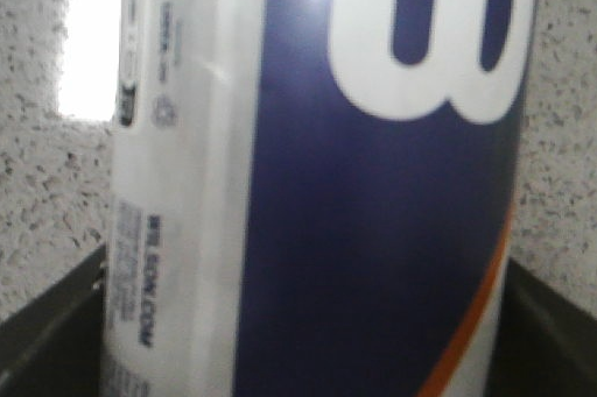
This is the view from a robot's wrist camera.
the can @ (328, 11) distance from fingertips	67 millimetres.
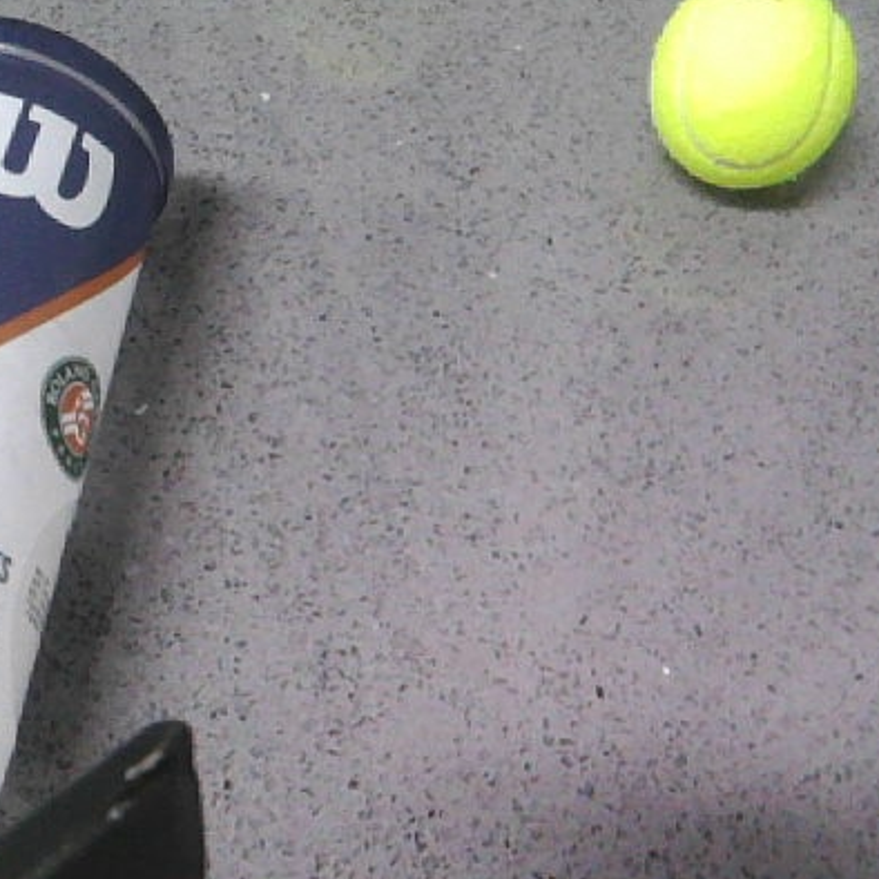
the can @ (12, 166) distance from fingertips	234 millimetres.
